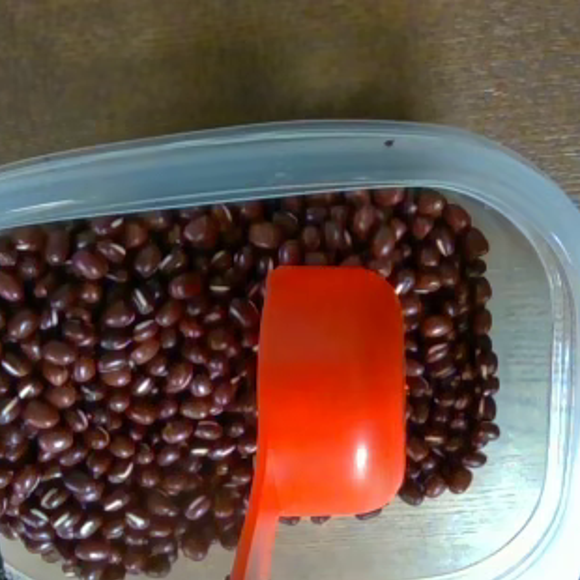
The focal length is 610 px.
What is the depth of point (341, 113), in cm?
17.6
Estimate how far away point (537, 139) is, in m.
0.17
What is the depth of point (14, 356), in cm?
13.7
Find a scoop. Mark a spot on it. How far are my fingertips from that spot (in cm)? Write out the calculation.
Where the fingertips would meet: at (298, 558), depth ≈ 9.5 cm
Scoop: at (332, 328), depth ≈ 12.5 cm
Forward = object depth - fingertip depth = 12.5 - 9.5 = 3.0 cm
Right of the fingertips ≈ 0.7 cm
Down from the fingertips ≈ -3.6 cm
Total distance = sqrt(forward^2 + right^2 + down^2) = sqrt(3.0^2 + 0.7^2 + (-3.6)^2) = 4.7 cm
